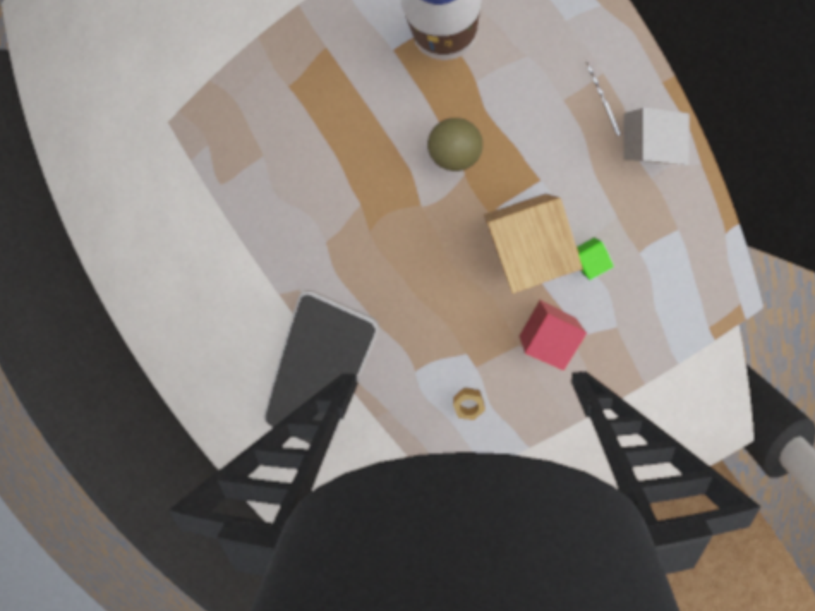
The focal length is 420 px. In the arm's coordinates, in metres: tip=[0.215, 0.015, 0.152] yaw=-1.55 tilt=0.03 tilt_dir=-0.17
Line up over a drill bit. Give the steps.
Drill bit: at (604, 102)
Where the gripper would land: (461, 248)
Gap right in the picture ~ 0.114 m
Gap up in the picture ~ 0.119 m
Picture right, in the arm's axes = (cos(yaw), sin(yaw)) = (cos(-1.55), sin(-1.55)) = (0.021, -1.000)
Picture up, in the arm's axes = (-sin(yaw), cos(yaw)) = (1.000, 0.021)
Move = gap right * picture right + gap up * picture up = 0.114 * (0.021, -1.000) + 0.119 * (1.000, 0.021) = (0.121, -0.112) m
New position = tip + move = (0.215, 0.015) + (0.121, -0.112) = (0.336, -0.097) m
Length of the move = sqrt(0.121**2 + (-0.112)**2) = 0.165 m
Lined up already (within 0.02 m)? 0.165 >= 0.02, so no
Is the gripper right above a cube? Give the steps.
Cube: at (534, 241)
Where the gripper would land: (461, 248)
Gap right in the picture ~ 0.049 m
Gap up in the picture ~ 0.015 m
Picture right, in the arm's axes = (cos(yaw), sin(yaw)) = (cos(-1.55), sin(-1.55)) = (0.021, -1.000)
Picture up, in the arm's axes = (-sin(yaw), cos(yaw)) = (1.000, 0.021)
Move = gap right * picture right + gap up * picture up = 0.049 * (0.021, -1.000) + 0.015 * (1.000, 0.021) = (0.016, -0.049) m
New position = tip + move = (0.215, 0.015) + (0.016, -0.049) = (0.231, -0.034) m
Length of the move = sqrt(0.016**2 + (-0.049)**2) = 0.052 m
Lined up (within 0.02 m)? 0.052 >= 0.02, so no
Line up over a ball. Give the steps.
Ball: at (455, 145)
Where the gripper would land: (461, 248)
Gap right in the picture ~ -0.002 m
Gap up in the picture ~ 0.079 m
Picture right, in the arm's axes = (cos(yaw), sin(yaw)) = (cos(-1.55), sin(-1.55)) = (0.021, -1.000)
Picture up, in the arm's axes = (-sin(yaw), cos(yaw)) = (1.000, 0.021)
Move = gap right * picture right + gap up * picture up = -0.002 * (0.021, -1.000) + 0.079 * (1.000, 0.021) = (0.079, 0.004) m
New position = tip + move = (0.215, 0.015) + (0.079, 0.004) = (0.294, 0.019) m
Length of the move = sqrt(0.079**2 + 0.004**2) = 0.079 m
Lined up already (within 0.02 m)? 0.079 >= 0.02, so no
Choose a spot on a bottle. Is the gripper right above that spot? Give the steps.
Bottle: at (441, 6)
Where the gripper would land: (461, 248)
Gap right in the picture ~ -0.008 m
Gap up in the picture ~ 0.159 m
Picture right, in the arm's axes = (cos(yaw), sin(yaw)) = (cos(-1.55), sin(-1.55)) = (0.021, -1.000)
Picture up, in the arm's axes = (-sin(yaw), cos(yaw)) = (1.000, 0.021)
Move = gap right * picture right + gap up * picture up = -0.008 * (0.021, -1.000) + 0.159 * (1.000, 0.021) = (0.159, 0.011) m
New position = tip + move = (0.215, 0.015) + (0.159, 0.011) = (0.374, 0.026) m
Length of the move = sqrt(0.159**2 + 0.011**2) = 0.159 m
Lined up (within 0.02 m)? 0.159 >= 0.02, so no
